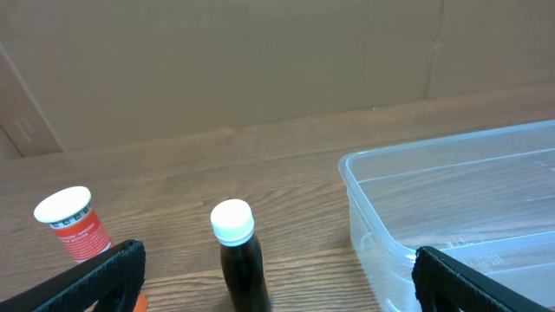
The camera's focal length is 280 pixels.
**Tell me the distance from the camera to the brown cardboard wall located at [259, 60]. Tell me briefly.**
Approximately 552mm.

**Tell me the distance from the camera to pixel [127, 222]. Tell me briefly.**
Approximately 382mm.

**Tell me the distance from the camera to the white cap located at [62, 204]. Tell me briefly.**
Approximately 198mm.

